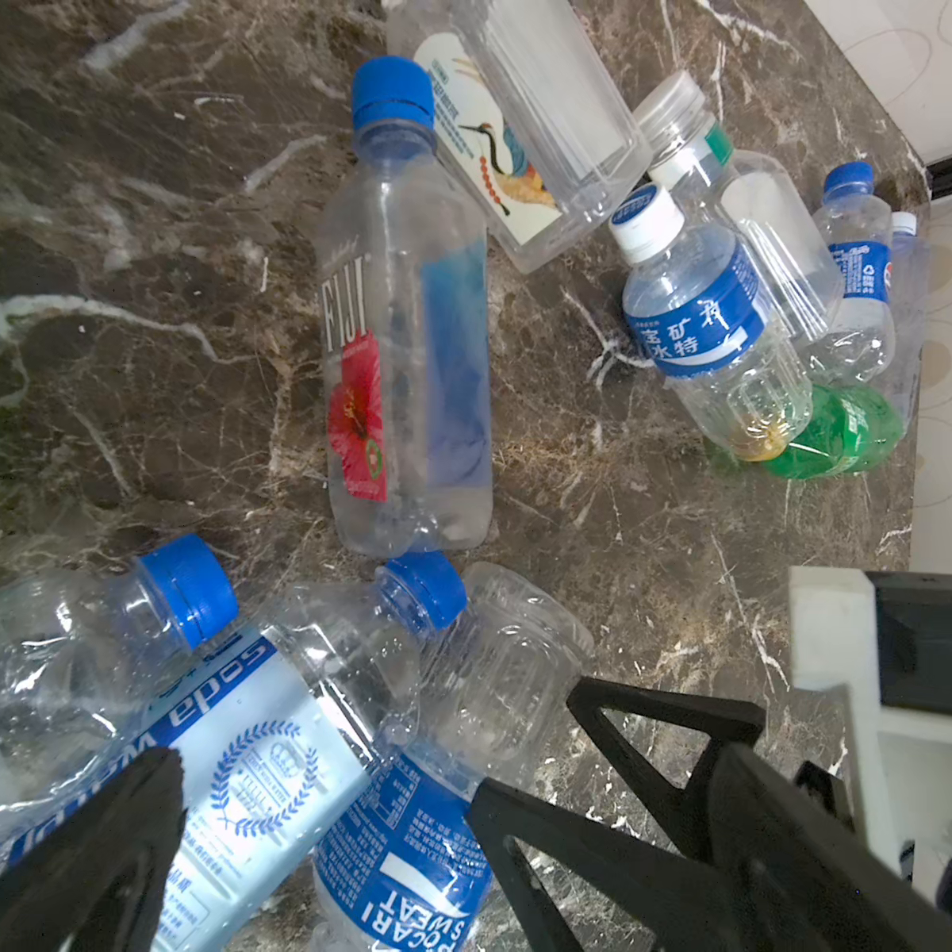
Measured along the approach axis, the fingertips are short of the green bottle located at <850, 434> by 26.2 centimeters.
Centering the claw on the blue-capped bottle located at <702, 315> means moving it 13.2 centimeters right and 3.6 centimeters up.
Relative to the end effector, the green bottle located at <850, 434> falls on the right.
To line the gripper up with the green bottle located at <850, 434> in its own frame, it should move 27.2 centimeters right and 4.7 centimeters down.
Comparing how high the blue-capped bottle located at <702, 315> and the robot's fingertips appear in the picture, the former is higher.
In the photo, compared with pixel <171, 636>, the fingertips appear lower.
